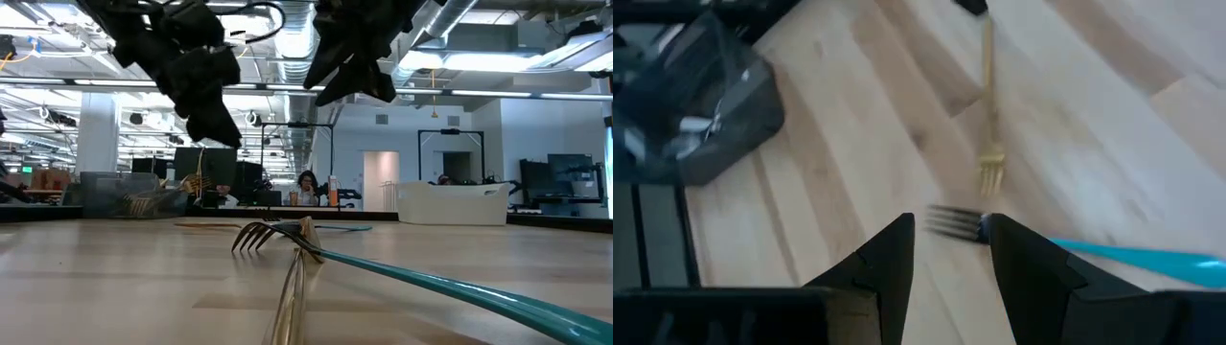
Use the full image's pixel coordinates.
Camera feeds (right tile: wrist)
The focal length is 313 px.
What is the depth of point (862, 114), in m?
0.341
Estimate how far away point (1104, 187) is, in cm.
23.5
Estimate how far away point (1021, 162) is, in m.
0.263
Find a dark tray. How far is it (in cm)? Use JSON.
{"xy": [758, 106], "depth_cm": 35.6}
